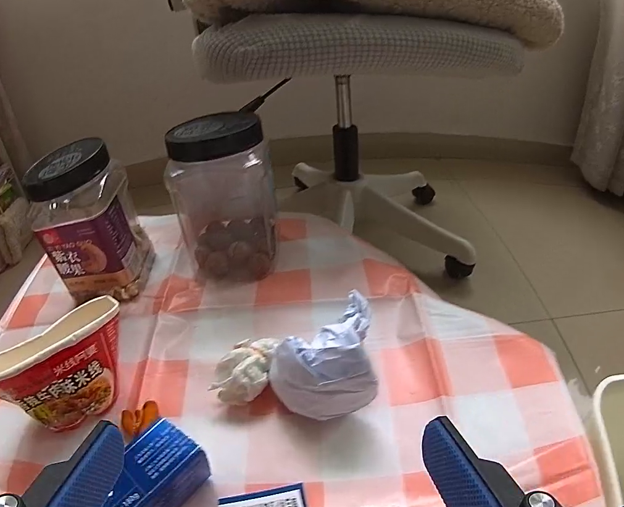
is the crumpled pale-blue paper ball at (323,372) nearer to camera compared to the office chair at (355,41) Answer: yes
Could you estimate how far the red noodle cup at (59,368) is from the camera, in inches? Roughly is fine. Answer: 9 in
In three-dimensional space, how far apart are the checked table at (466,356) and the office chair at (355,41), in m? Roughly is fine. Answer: 0.34 m
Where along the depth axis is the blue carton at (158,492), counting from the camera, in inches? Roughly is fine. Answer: 7 in
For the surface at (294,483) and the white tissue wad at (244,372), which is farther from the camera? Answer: the white tissue wad at (244,372)
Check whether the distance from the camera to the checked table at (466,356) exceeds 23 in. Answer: no
